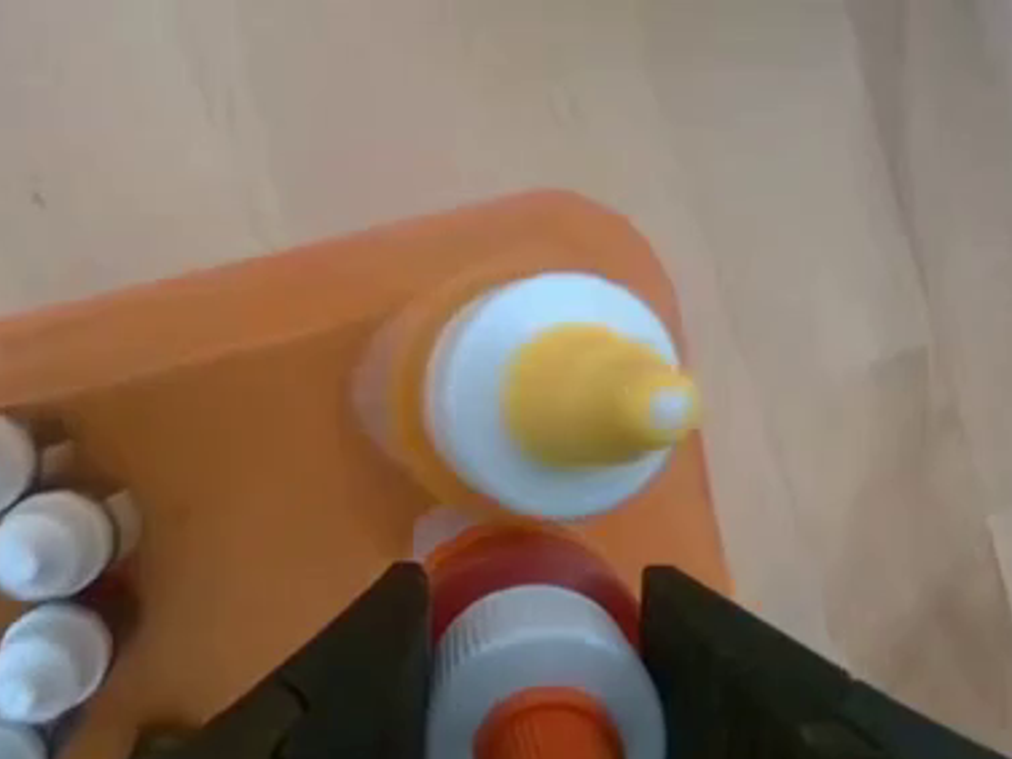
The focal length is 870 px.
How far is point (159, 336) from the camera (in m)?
0.17
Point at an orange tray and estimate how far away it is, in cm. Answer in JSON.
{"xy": [191, 366], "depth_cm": 17.7}
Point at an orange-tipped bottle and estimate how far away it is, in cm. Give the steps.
Pixel: (543, 720)
Edges: (430, 726), (661, 726)
Span in the image = 661 - 430 = 231 px
True span ≈ 2.4 cm
Distance from the camera = focal length × true span / span in the image = 870 × 2.4 / 231 = 9.0 cm
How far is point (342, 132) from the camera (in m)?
0.18
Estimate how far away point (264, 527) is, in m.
0.18
